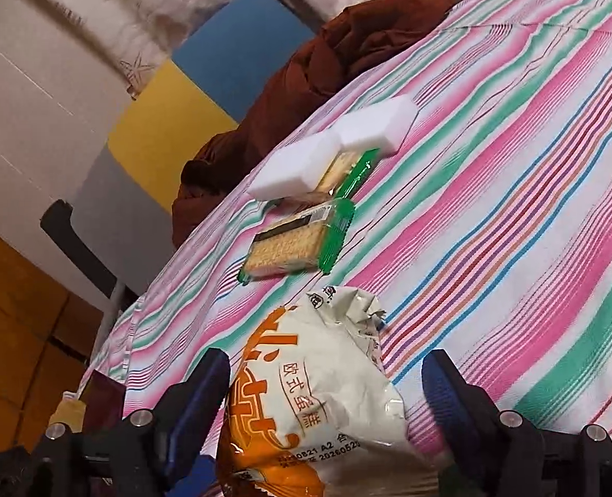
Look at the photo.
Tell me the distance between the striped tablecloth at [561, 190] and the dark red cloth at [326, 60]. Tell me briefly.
roughly 42.8 cm

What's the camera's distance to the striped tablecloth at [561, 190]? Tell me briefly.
11.8 cm from the camera.

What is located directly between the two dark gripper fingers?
A white and orange food package is between the two gripper fingers.

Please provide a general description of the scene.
The photo shows a tilted view of a surface covered with a colourful striped cloth, on which packaged snacks and white blocks are placed. A bunched reddish-brown cloth lies along the far edge, with a chair-like object in blue, yellow and grey behind it. Two dark gripper fingers are visible at the bottom of the view.

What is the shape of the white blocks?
Rectangular blocks

